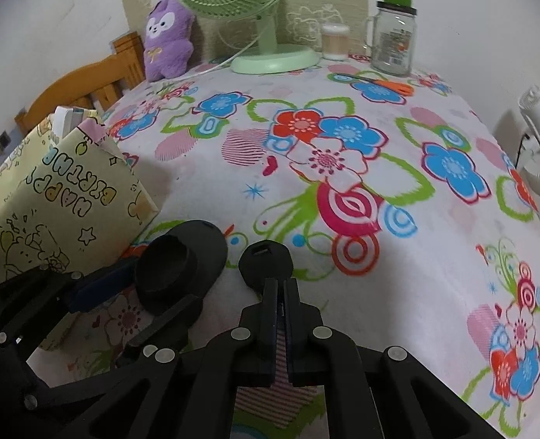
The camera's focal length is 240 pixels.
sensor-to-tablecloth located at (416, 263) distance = 127 millimetres
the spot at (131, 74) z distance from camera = 482 millimetres
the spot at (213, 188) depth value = 187 millimetres
